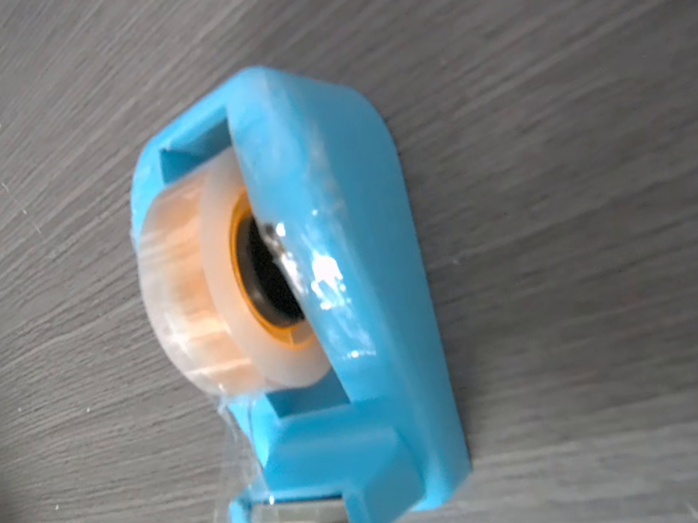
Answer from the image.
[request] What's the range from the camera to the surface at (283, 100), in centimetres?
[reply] ~10.3cm
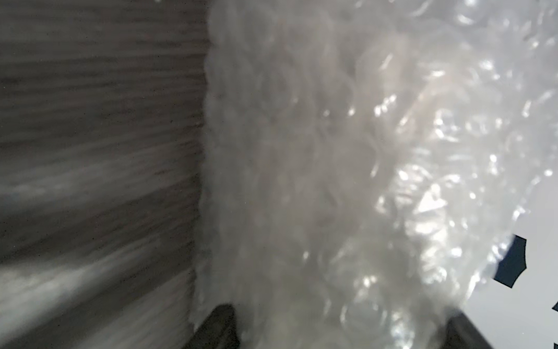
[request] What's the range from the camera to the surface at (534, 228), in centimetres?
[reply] ~55.8cm
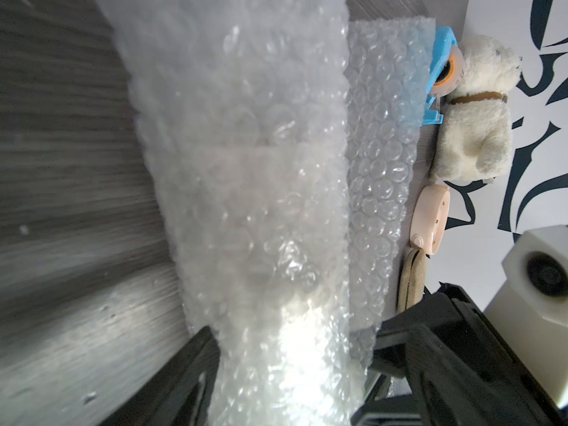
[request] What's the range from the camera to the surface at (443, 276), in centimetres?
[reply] ~58.2cm
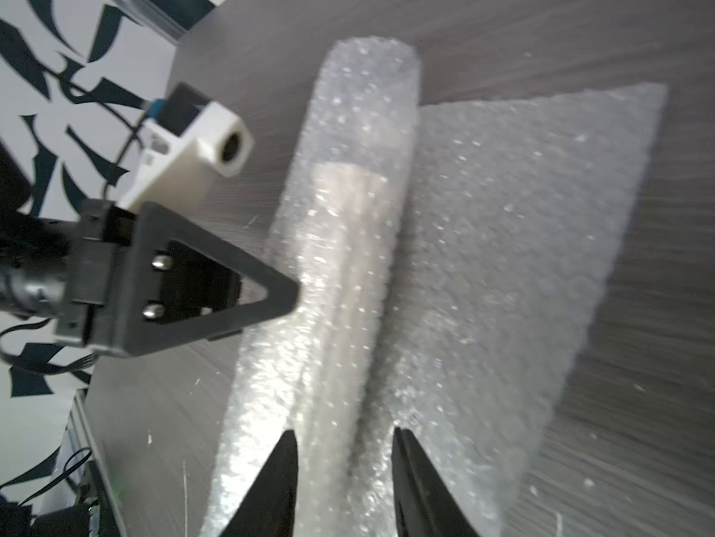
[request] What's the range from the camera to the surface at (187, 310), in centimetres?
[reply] ~15.6cm
